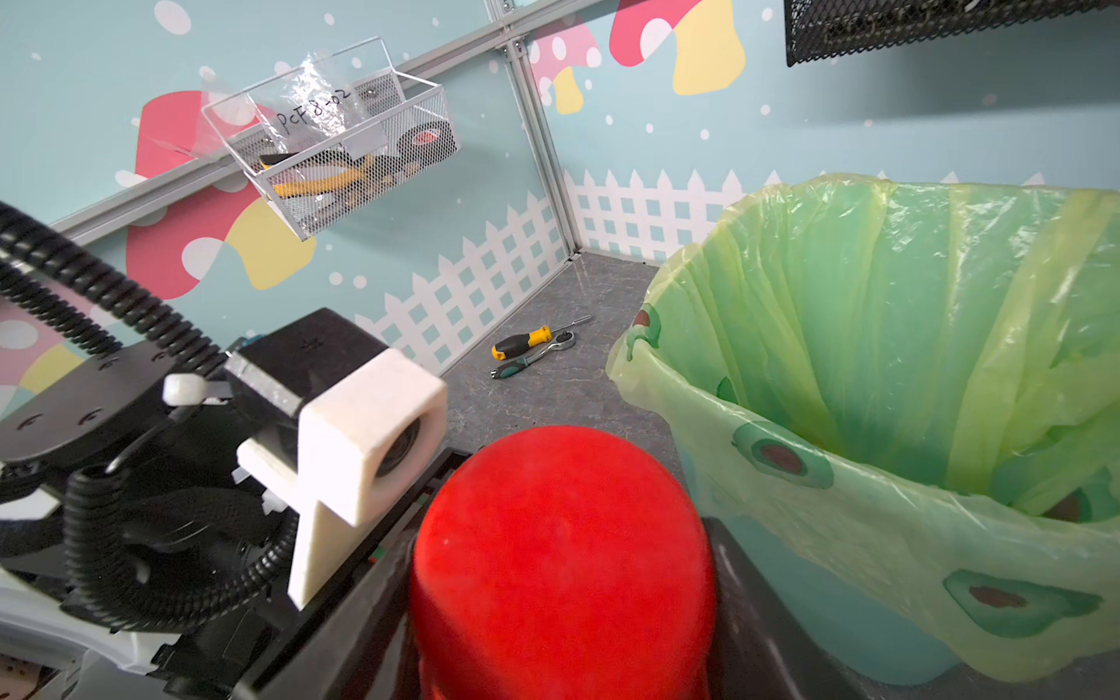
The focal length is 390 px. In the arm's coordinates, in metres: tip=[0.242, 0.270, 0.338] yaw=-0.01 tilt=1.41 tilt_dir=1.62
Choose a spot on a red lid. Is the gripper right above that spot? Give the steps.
Red lid: pixel (566, 577)
Where the gripper would land: (553, 562)
Gap right in the image ≈ 0.006 m
Gap up in the image ≈ -0.010 m
Image right, in the arm's axes = (cos(yaw), sin(yaw)) = (cos(-0.01), sin(-0.01)) = (1.000, -0.010)
Image up, in the arm's axes = (-sin(yaw), cos(yaw)) = (0.010, 1.000)
Move = gap right × image right + gap up × image up = 0.006 × (1.000, -0.010) + (-0.010) × (0.010, 1.000) = (0.006, -0.010) m
Goal = tip + move = (0.242, 0.270) + (0.006, -0.010) = (0.248, 0.260) m
Length of the move = √(0.006² + (-0.010)²) = 0.012 m
Lined up (within 0.02 m)? 0.012 < 0.02, so yes
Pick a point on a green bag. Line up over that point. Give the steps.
Green bag: pixel (872, 353)
Where the gripper would land: (553, 562)
Gap right in the image ≈ 0.204 m
Gap up in the image ≈ 0.190 m
Image right, in the arm's axes = (cos(yaw), sin(yaw)) = (cos(-0.01), sin(-0.01)) = (1.000, -0.010)
Image up, in the arm's axes = (-sin(yaw), cos(yaw)) = (0.010, 1.000)
Move = gap right × image right + gap up × image up = 0.204 × (1.000, -0.010) + 0.190 × (0.010, 1.000) = (0.206, 0.188) m
Goal = tip + move = (0.242, 0.270) + (0.206, 0.188) = (0.448, 0.458) m
Length of the move = √(0.206² + 0.188²) = 0.279 m
Already lined up (within 0.02 m)? 0.279 ≥ 0.02, so no
